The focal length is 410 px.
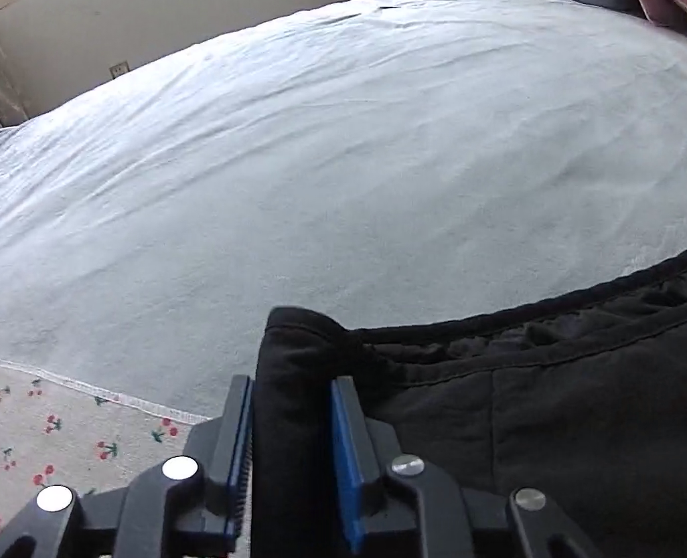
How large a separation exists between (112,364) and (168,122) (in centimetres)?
33.0

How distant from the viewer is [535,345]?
15.9 centimetres

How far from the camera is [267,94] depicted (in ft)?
1.364

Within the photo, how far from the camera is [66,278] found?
0.237 metres

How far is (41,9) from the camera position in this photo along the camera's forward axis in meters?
1.041

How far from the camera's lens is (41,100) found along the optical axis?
1.243m

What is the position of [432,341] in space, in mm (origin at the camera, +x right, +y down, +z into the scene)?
(38, 26, 171)

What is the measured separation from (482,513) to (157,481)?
0.208 feet

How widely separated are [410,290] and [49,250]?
0.897 feet

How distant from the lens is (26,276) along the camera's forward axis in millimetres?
249

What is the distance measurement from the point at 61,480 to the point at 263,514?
118mm

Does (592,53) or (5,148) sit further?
(5,148)

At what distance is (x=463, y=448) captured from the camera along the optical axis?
13.0 cm

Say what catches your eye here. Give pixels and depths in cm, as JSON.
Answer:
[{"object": "black garment", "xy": [606, 435], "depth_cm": 12.8}]

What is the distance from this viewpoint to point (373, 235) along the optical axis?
8.83 inches

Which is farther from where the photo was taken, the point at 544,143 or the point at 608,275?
the point at 544,143

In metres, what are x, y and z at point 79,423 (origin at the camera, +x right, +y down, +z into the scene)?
(-0.122, 0.068, 0.157)

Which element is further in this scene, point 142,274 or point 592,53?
point 592,53
